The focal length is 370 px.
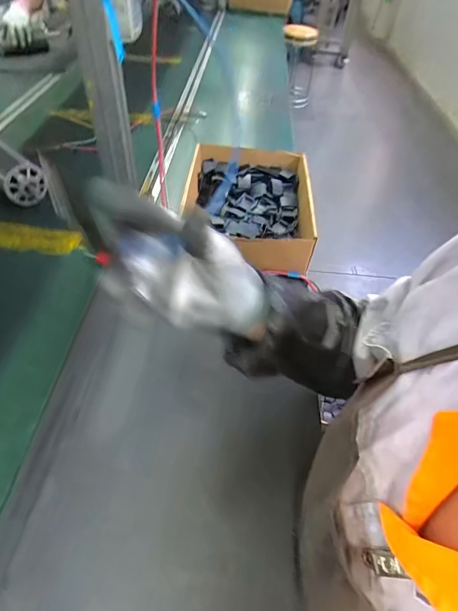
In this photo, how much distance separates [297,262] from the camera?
1.985 ft

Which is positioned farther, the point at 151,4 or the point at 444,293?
the point at 151,4

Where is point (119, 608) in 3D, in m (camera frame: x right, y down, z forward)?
(-0.098, 0.272, 0.330)

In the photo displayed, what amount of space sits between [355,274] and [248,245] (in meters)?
1.304

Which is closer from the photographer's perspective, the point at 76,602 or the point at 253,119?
the point at 76,602

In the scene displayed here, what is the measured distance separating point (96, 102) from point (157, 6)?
0.135 m

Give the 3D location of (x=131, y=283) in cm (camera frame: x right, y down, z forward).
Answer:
(-7.5, -1.7, 28.4)

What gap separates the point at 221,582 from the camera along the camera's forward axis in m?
0.354

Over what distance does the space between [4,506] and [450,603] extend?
0.399m

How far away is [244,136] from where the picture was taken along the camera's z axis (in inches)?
50.40

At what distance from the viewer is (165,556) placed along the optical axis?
0.365 m

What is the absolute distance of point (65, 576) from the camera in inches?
13.37

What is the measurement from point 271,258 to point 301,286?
0.078 meters

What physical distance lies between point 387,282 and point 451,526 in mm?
1752

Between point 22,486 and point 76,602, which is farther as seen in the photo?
point 22,486

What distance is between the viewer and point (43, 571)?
0.341m

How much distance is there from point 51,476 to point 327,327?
1.099 feet

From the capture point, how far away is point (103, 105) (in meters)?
0.484

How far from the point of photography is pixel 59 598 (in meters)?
0.330

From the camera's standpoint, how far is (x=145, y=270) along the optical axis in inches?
10.98

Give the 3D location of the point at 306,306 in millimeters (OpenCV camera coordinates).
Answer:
(79, 1, 376)

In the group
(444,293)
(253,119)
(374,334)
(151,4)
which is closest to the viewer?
(444,293)

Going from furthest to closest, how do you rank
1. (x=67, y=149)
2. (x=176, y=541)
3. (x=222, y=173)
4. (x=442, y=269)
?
1. (x=67, y=149)
2. (x=222, y=173)
3. (x=176, y=541)
4. (x=442, y=269)
